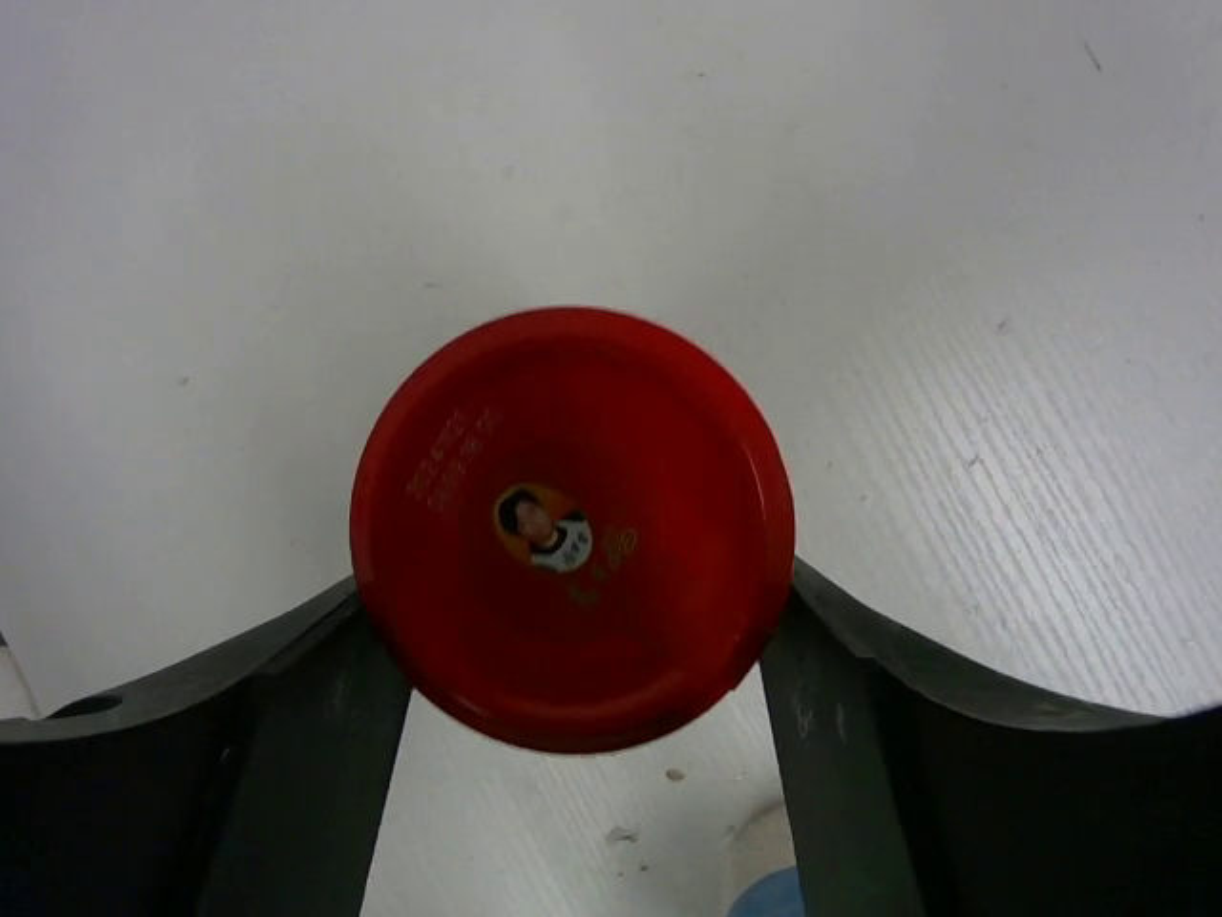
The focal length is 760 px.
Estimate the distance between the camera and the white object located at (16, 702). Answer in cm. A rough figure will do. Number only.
29
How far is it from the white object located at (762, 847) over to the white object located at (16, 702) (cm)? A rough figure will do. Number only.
28
